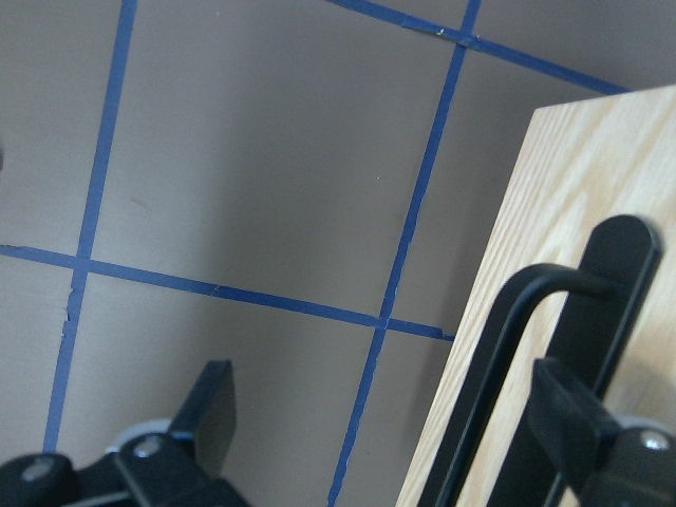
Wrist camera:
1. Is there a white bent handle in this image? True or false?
False
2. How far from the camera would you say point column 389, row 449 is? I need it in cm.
44.5 cm
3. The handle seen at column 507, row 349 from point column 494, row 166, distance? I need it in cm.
29.2 cm
